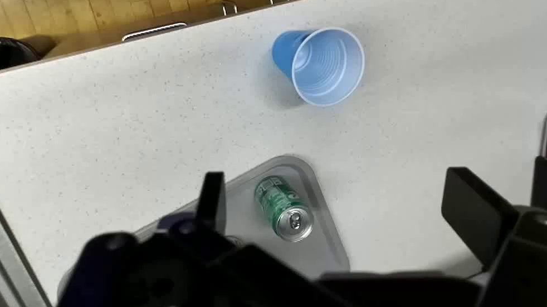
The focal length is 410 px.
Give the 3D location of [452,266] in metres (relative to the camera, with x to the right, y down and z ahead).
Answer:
(0.360, 0.228, 0.845)

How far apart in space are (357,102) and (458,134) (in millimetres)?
220

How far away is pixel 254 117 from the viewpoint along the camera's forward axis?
584mm

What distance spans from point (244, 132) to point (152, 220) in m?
0.185

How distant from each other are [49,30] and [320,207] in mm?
1039

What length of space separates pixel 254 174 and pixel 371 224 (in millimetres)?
259

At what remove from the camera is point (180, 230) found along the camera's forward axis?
4.37 inches

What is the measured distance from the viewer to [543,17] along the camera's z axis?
2.291 ft

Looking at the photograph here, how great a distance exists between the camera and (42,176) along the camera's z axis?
514mm

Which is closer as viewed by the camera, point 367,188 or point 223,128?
point 223,128

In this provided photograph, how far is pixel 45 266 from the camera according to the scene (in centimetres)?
55.8

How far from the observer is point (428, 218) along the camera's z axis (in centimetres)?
77.6

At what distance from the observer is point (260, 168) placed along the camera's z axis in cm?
60.4

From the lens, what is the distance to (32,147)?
0.497 meters

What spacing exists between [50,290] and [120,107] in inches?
11.23

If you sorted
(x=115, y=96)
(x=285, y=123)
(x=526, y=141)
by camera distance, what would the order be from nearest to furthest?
(x=115, y=96), (x=285, y=123), (x=526, y=141)

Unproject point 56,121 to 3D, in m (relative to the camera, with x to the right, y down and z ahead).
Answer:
(-0.271, -0.040, 0.496)

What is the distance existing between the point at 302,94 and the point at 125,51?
0.226m

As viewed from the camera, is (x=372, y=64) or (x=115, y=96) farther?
(x=372, y=64)

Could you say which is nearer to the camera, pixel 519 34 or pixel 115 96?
pixel 115 96

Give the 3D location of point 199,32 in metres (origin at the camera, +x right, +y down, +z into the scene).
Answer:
(-0.096, -0.156, 0.516)

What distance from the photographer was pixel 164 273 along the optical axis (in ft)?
0.349

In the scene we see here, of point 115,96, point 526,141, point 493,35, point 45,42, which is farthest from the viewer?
point 45,42
